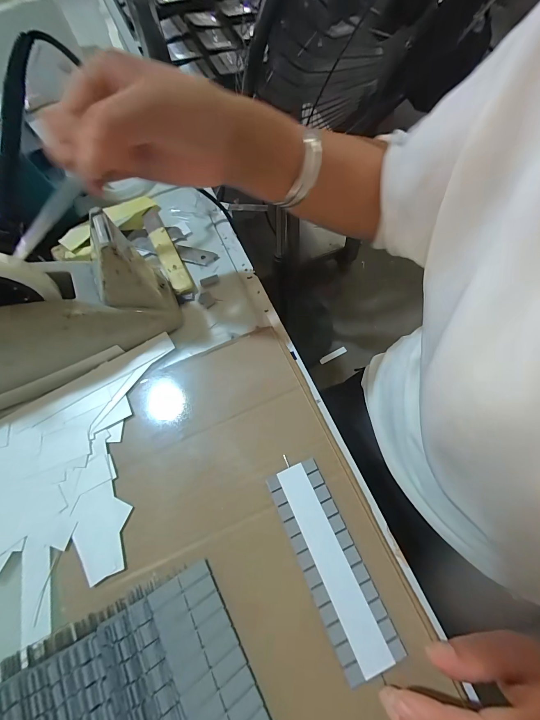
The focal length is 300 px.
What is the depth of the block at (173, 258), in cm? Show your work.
Opposite edges: (153, 230), (188, 295)
Physical size ≈ 7.9 cm
Size in pixels = √((188 - 153)² + (295 - 230)²) = 74 px
Distance from the camera = focal length · physical size / size in pixels = 300 · 7.9 / 74 = 32.0 cm
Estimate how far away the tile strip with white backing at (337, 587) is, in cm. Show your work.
Opposite edges: (284, 469), (382, 674)
Physical size ≈ 15.6 cm
Size in pixels = √((382 - 284)² + (674 - 469)²) = 227 px
Distance from the camera = focal length · physical size / size in pixels = 300 · 15.6 / 227 = 20.6 cm
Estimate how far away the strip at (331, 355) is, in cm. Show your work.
Opposite edges: (319, 362), (346, 348)
Physical size ≈ 10.8 cm
Size in pixels = √((346 - 319)² + (362 - 348)²) = 30 px
Distance from the camera = focal length · physical size / size in pixels = 300 · 10.8 / 30 = 108.0 cm
